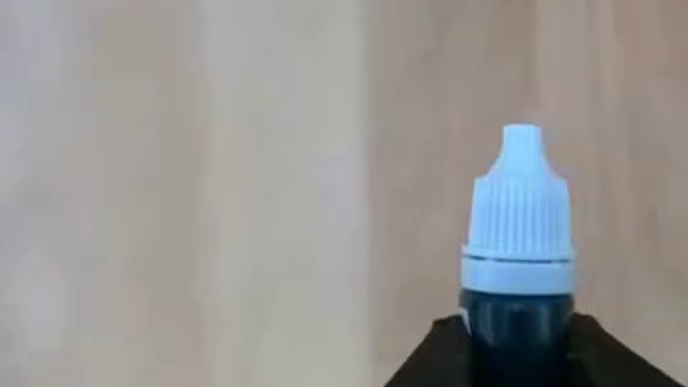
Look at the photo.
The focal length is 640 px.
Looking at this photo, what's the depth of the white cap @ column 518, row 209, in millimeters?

approximately 95 millimetres

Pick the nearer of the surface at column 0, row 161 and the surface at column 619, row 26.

the surface at column 619, row 26

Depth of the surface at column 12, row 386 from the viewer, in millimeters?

approximately 213 millimetres

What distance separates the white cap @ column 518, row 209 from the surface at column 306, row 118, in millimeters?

approximately 104 millimetres

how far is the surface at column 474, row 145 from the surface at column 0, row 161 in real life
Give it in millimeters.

approximately 147 millimetres

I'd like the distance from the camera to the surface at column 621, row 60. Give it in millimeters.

approximately 165 millimetres

